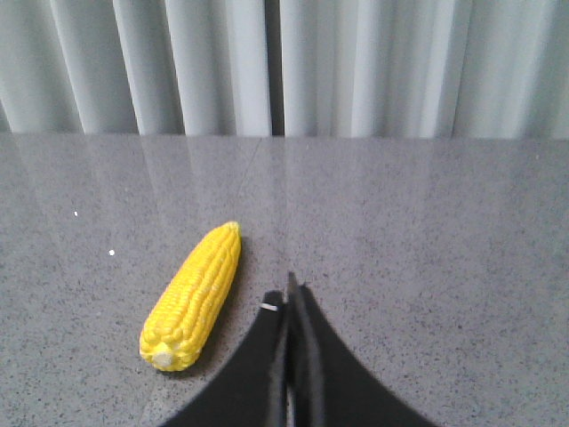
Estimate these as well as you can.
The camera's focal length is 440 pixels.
Pick the farther one: the point at (158, 376) or the point at (288, 130).
point at (288, 130)
Pick the farther one: the point at (210, 331) or the point at (196, 100).
point at (196, 100)
Pick the farther one: the point at (299, 255) or the point at (545, 177).
point at (545, 177)
